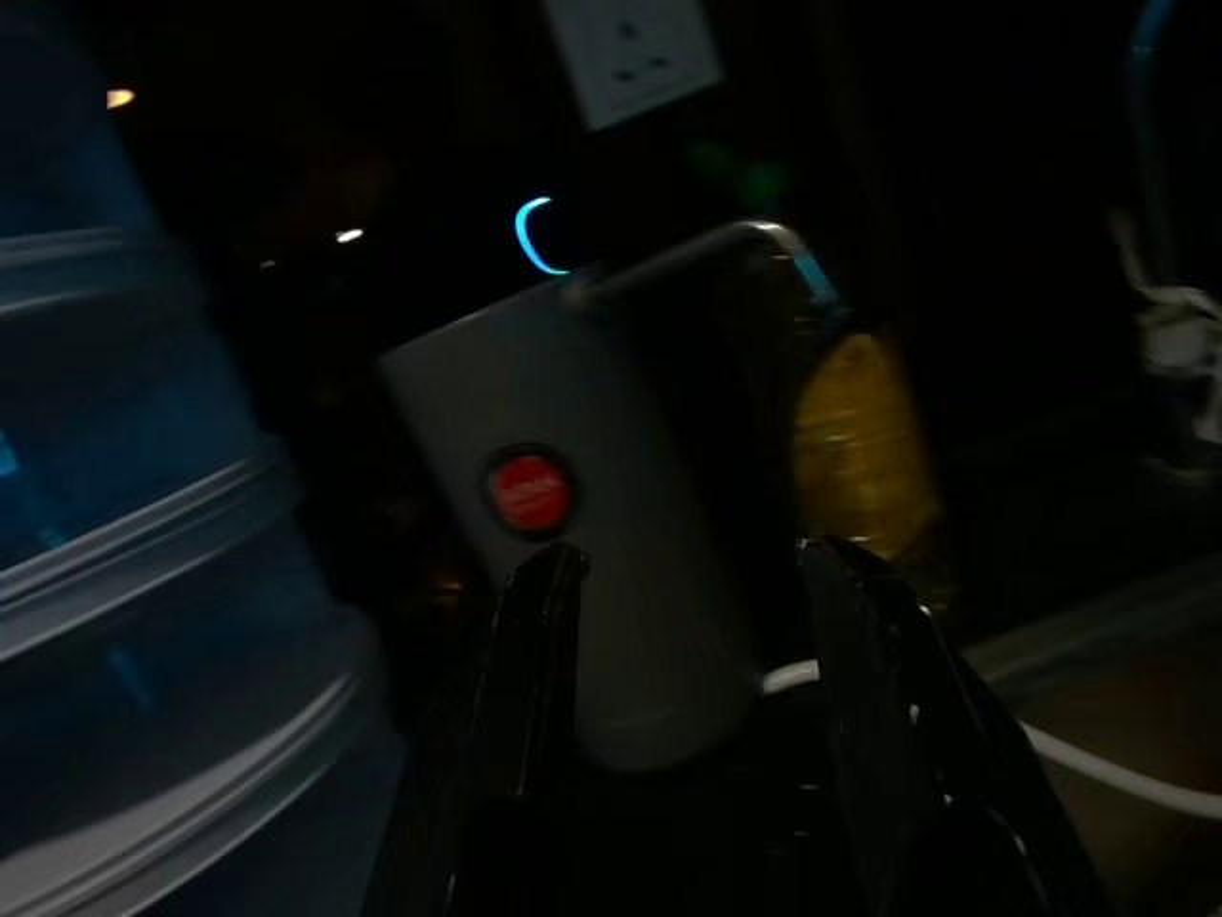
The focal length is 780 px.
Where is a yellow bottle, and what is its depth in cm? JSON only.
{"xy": [862, 449], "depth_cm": 43.1}
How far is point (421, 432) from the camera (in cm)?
36.0
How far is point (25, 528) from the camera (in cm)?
37.6
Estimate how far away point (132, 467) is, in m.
0.394
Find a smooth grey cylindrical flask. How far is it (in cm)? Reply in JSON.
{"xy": [650, 574], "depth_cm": 36.5}
